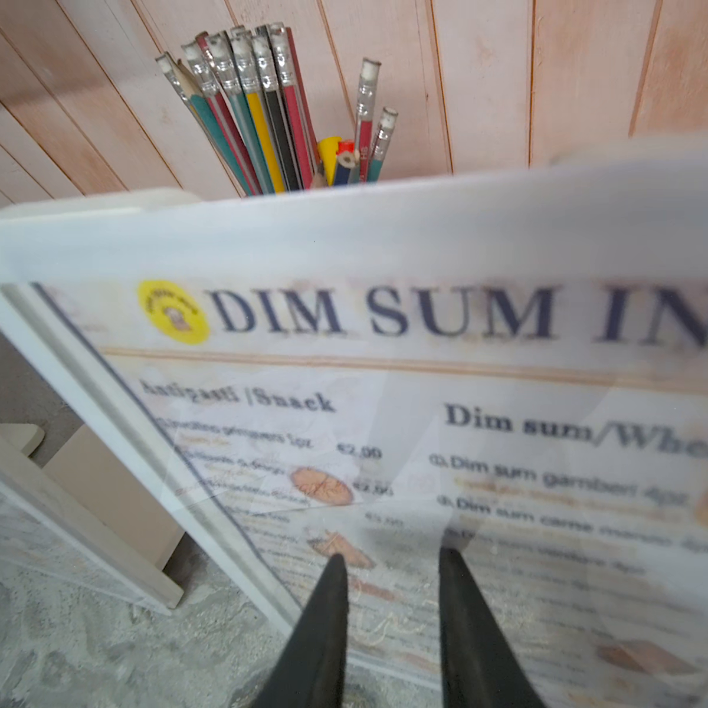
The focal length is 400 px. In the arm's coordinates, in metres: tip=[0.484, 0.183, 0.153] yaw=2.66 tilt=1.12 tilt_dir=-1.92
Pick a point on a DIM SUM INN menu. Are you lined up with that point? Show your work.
DIM SUM INN menu: pixel (665, 451)
Spot straight below the gripper: (403, 577)
Error right in the picture ≈ 0.053 m
Error up in the picture ≈ 0.009 m
Picture right, in the arm's axes = (cos(yaw), sin(yaw)) = (cos(2.66), sin(2.66)) = (-0.886, 0.463)
Picture up, in the arm's axes = (-sin(yaw), cos(yaw)) = (-0.463, -0.886)
Move = error right × picture right + error up × picture up = 0.053 × (-0.886, 0.463) + 0.009 × (-0.463, -0.886) = (-0.051, 0.017) m
New position = tip + move = (0.484, 0.183) + (-0.051, 0.017) = (0.433, 0.200) m
Length of the move = √((-0.051)² + 0.017²) = 0.054 m
Lined up (within 0.02 m)? 0.054 ≥ 0.02, so no
